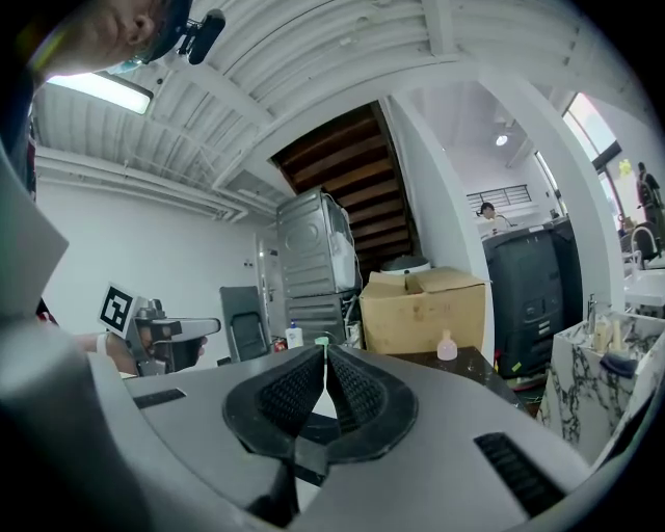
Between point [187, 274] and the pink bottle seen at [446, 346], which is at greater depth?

Point [187, 274]

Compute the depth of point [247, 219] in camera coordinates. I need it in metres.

2.628 m

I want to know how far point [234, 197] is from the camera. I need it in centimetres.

183.9 cm

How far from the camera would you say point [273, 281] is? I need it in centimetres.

283.4 cm

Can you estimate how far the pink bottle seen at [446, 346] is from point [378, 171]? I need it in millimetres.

1770 mm

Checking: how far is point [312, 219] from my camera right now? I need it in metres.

1.162 m

